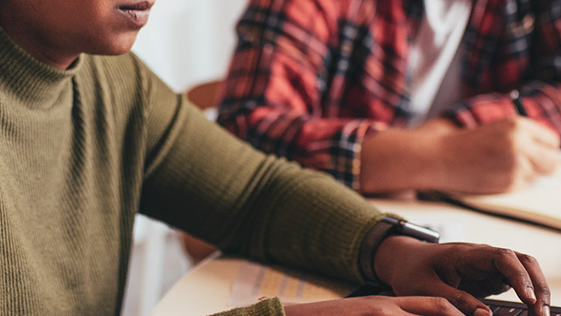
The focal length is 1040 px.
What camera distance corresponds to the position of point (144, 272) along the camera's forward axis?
7.21 ft

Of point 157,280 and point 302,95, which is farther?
point 157,280

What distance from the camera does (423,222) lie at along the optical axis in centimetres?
123

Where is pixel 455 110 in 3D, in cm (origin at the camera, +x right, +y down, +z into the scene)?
(25, -7, 150)

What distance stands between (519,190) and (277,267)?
367mm

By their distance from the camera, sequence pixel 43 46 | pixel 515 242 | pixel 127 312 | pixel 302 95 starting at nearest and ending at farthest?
pixel 43 46, pixel 515 242, pixel 302 95, pixel 127 312

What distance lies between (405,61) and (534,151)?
38cm

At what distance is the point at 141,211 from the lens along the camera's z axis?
1.18 m

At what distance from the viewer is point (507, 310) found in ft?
3.00

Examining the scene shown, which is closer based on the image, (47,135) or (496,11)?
(47,135)

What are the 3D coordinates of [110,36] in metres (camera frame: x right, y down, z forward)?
(-0.15, -0.11, 0.93)

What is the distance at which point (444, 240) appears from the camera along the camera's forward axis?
1145mm

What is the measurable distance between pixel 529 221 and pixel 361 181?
22 centimetres

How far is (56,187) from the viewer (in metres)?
0.99

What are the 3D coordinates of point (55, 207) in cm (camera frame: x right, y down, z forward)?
(-22, 5, 99)

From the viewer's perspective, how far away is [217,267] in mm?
1125

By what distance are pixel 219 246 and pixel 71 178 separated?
217 mm

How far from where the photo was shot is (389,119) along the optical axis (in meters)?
1.66

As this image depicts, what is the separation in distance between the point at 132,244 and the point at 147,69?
0.65ft

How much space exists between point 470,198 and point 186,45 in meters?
2.41

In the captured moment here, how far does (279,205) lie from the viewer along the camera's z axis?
3.73ft

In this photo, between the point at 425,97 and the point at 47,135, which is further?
the point at 425,97

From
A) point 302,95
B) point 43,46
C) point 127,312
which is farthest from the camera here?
point 127,312
